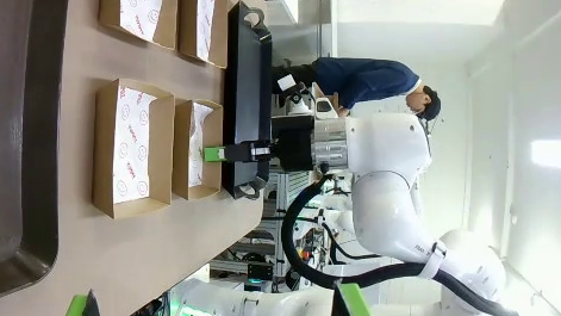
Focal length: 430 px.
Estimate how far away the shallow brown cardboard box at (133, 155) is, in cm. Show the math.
True span ≈ 15.7 cm
Edges: (131, 215), (136, 81)
Apparent span = √((136 - 131)² + (215 - 81)²) = 134 px
Depth = focal length · true span / apparent span = 430 · 15.7 / 134 = 50.4 cm
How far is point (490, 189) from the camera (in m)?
3.901
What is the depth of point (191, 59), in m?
0.662
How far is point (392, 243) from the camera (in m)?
0.567
